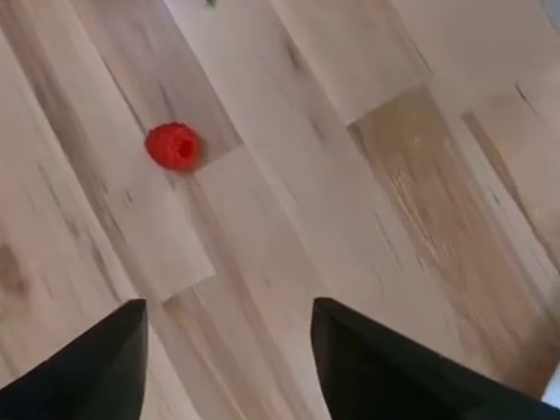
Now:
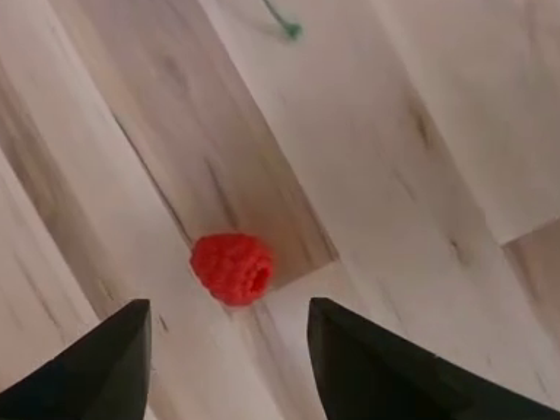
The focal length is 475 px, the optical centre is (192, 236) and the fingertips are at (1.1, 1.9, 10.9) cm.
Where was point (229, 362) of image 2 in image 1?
[173, 222]
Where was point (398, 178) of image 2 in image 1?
[279, 89]
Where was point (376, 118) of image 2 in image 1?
[264, 51]
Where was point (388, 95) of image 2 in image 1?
[270, 36]
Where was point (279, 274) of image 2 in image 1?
[205, 157]
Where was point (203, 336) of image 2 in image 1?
[155, 202]
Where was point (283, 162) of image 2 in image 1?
[208, 84]
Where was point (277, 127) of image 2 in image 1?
[204, 61]
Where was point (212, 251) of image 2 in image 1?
[158, 136]
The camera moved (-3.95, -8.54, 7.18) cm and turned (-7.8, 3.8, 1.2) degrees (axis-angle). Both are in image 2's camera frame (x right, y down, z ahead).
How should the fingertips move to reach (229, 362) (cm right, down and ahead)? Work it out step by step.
In image 1: (173, 222)
Lens distortion: small
Without the rotation = (173, 222) rotated by (7.8, -3.8, -1.2) degrees = (140, 157)
Shift in y = 157 - 362 = -205 px
Pixels from centre = 157 - 236 = -79 px
Depth = (focal length * move down - pixels from centre * move ahead) / shift = (475 * (-8.54) - (-79) * 7.18) / (-205) = (-4056.5 - (-567.22)) / (-205) = -3489.28 / (-205) = 17.0 cm
Right of the camera = (x - centre x) * depth / focal length = (229 - 192) * 17.0 / 475 = 1.3 cm
Down from the camera = (y - centre y) * depth / focal length = (362 - 236) * 17.0 / 475 = 4.5 cm
Offset = (right, down, depth) - fingertips = (1.3, 4.5, 17.0) - (1.1, 1.9, 10.9) = (0.2, 2.6, 6.1) cm
Between the fingers? no
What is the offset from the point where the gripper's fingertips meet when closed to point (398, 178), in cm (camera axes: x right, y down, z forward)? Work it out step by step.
In image 1: (279, 89)
Lens distortion: small
Without the rotation = (279, 89) rotated by (7.8, -3.8, -1.2) degrees = (247, 15)
Shift in y = 15 - 178 = -163 px
Pixels from centre = 15 - 236 = -221 px
Depth = (focal length * move down - pixels from centre * move ahead) / shift = (475 * (-8.54) - (-221) * 7.18) / (-163) = (-4056.5 - (-1586.78)) / (-163) = -2469.72 / (-163) = 15.2 cm
Right of the camera = (x - centre x) * depth / focal length = (398 - 192) * 15.2 / 475 = 6.6 cm
Down from the camera = (y - centre y) * depth / focal length = (178 - 236) * 15.2 / 475 = -1.9 cm
Offset = (right, down, depth) - fingertips = (6.6, -1.9, 15.2) - (1.1, 1.9, 10.9) = (5.5, -3.8, 4.3) cm
Between the fingers? no
